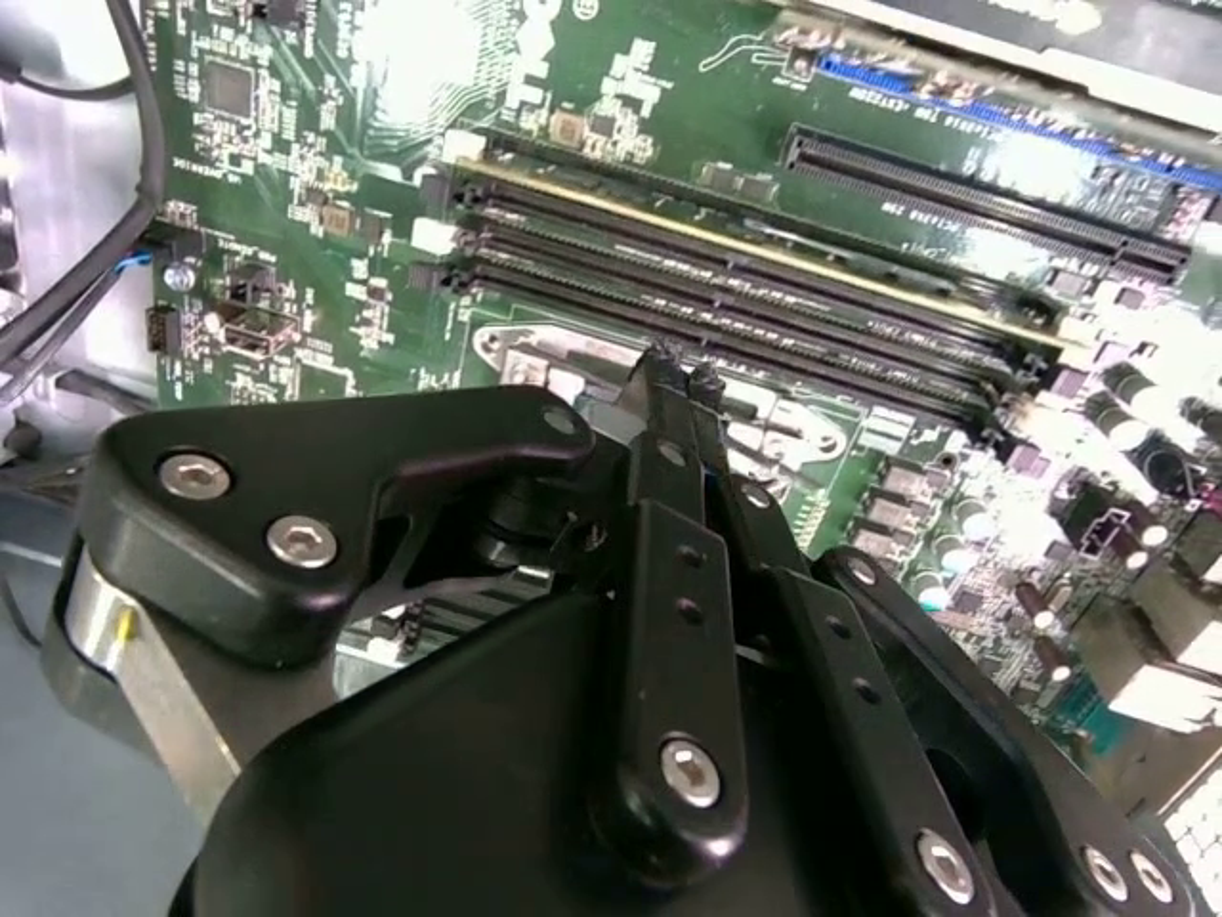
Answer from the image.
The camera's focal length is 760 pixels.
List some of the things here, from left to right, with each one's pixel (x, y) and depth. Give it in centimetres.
1. black cable: [52, 306]; 16.9 cm
2. black cable: [79, 383]; 24.5 cm
3. black cable: [123, 86]; 19.1 cm
4. green motherboard: [940, 302]; 15.0 cm

